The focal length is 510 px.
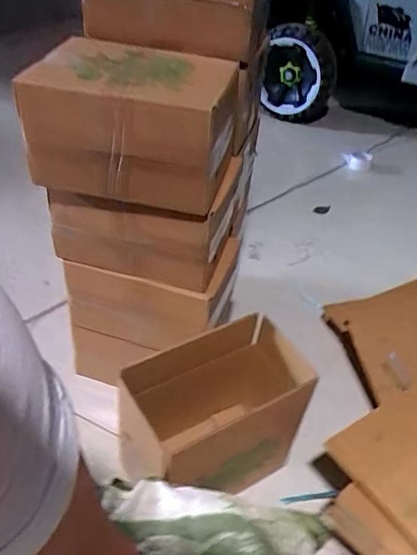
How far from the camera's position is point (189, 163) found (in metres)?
0.61

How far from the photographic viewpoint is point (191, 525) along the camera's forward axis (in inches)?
16.28

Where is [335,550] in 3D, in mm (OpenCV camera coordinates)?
(200, 428, 791)

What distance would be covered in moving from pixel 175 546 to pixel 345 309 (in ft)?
2.66

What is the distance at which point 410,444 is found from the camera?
76.1cm

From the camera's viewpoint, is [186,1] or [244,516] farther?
[186,1]

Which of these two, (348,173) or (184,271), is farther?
(348,173)

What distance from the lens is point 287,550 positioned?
18.18 inches

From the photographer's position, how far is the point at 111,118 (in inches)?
23.83

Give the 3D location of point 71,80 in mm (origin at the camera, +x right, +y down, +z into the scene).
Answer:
(-163, -234, 611)

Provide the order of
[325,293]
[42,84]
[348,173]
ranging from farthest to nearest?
[348,173] → [325,293] → [42,84]

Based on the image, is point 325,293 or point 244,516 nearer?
point 244,516

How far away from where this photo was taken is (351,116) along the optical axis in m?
2.11

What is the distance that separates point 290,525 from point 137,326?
1.561ft

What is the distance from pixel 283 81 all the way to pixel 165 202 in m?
1.33

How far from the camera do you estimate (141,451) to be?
0.77 metres

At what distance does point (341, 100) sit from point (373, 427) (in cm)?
166.9

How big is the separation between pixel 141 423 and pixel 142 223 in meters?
0.30

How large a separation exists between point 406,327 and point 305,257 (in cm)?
40.5

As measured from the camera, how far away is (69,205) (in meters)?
0.74

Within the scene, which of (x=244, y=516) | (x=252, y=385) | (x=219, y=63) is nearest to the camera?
(x=244, y=516)

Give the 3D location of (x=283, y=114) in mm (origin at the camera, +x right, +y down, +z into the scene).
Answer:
(282, -611, 1917)

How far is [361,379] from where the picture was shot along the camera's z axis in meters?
1.01
